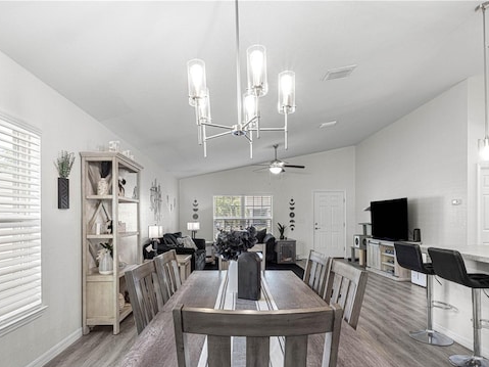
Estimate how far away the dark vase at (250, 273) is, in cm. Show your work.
Opposite edges: (249, 251), (249, 300)
Actual size ≈ 28.6 cm
Size in the image = 300 − 251 = 49 px
Focal length ≈ 300 px
Distance = focal length × actual size ÷ size in the image = 300 × 28.6 ÷ 49 = 175.1 cm
